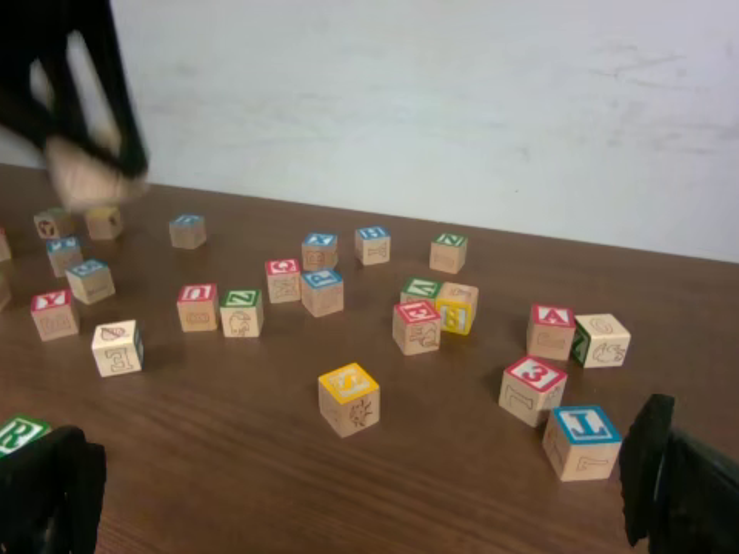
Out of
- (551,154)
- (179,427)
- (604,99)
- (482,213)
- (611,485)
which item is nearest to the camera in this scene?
(611,485)

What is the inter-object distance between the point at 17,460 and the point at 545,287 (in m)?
0.488

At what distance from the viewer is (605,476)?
30.1cm

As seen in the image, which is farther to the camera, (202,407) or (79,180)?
(202,407)

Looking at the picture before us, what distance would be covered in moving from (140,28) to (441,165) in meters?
0.453

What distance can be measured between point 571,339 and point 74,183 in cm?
34.9

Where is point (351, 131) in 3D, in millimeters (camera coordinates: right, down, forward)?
(-23, -183, 629)

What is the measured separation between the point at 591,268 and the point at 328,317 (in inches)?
11.22

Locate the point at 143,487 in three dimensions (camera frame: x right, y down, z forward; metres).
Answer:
(-0.135, 0.126, 0.289)

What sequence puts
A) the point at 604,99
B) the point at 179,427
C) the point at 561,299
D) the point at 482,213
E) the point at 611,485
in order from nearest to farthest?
the point at 611,485 → the point at 179,427 → the point at 561,299 → the point at 604,99 → the point at 482,213

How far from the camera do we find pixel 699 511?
77 mm

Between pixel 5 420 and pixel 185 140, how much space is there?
0.496 meters

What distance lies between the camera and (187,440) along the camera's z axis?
0.322 m

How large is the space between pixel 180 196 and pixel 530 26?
1.680ft

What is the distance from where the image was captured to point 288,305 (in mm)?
469

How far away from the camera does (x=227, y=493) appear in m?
0.288

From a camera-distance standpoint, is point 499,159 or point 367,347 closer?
point 367,347

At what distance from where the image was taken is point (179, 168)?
751 millimetres

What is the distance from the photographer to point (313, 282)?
447mm

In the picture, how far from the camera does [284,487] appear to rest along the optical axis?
0.293 m

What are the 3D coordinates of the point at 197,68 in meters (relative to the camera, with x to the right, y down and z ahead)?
(-0.233, -0.283, 0.661)

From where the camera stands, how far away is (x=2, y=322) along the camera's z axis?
43.7 cm

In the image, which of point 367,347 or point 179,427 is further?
point 367,347
